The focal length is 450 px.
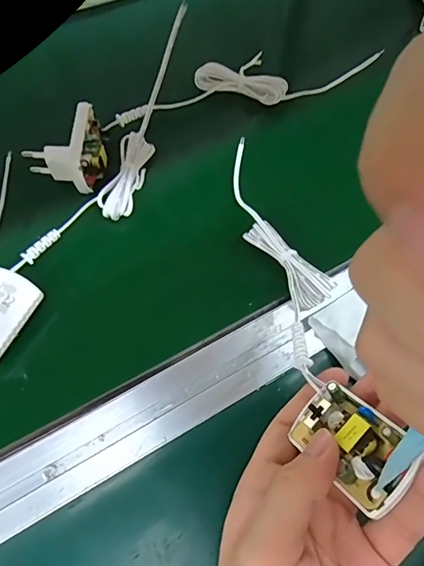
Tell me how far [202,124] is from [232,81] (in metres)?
0.047

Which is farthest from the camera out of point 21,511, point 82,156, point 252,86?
point 252,86

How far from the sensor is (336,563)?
197 millimetres

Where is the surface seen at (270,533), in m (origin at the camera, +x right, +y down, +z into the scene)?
(0.023, 0.097, 0.173)

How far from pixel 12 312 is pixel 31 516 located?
0.119 m

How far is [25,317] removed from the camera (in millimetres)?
286

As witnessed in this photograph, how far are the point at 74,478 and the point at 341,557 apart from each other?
0.496ft

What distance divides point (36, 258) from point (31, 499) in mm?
154

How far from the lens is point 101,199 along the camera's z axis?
12.94 inches

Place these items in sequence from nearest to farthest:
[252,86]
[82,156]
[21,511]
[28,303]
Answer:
[21,511] < [28,303] < [82,156] < [252,86]

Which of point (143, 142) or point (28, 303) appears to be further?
point (143, 142)

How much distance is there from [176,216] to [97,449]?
0.172 metres

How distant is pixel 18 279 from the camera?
0.292m

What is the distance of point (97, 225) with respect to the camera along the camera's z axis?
33.1cm

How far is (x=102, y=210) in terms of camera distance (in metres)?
0.330

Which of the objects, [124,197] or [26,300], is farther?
[124,197]

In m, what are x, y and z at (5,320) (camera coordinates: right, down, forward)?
(-0.130, 0.024, 0.281)

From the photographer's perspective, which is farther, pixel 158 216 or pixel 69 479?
pixel 158 216

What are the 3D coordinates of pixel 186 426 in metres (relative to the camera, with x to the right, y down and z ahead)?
(-0.016, 0.088, 0.272)

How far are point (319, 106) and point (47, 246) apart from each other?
259 mm

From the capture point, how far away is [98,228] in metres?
0.332

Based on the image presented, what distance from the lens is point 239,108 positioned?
39.4cm

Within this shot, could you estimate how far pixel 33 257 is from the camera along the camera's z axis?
12.29 inches
